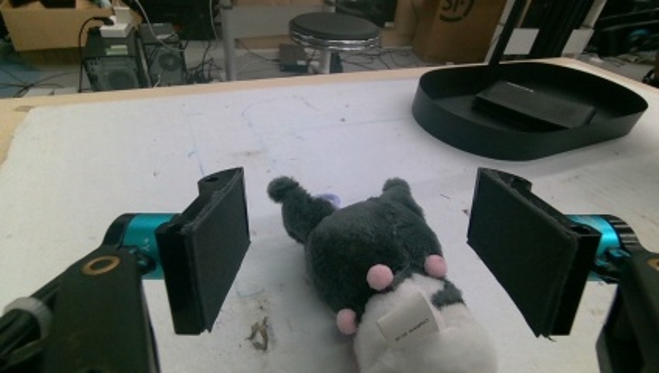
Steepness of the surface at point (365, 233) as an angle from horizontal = 10 deg
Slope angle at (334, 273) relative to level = 62 deg
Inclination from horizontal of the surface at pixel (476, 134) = 90 deg
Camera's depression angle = 38 deg
